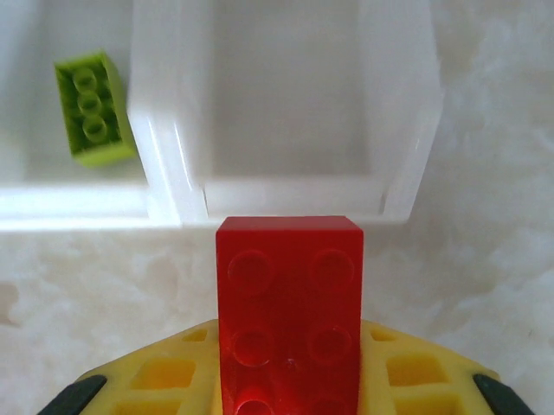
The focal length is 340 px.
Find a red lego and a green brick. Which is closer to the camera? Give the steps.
Red lego: at (289, 271), depth ≈ 7.0 cm
Green brick: at (100, 138), depth ≈ 19.7 cm
Comparison: 7.0 < 19.7
Closer to the camera: red lego
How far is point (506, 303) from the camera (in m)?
0.20
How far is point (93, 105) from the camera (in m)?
0.20
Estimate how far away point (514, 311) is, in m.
0.20
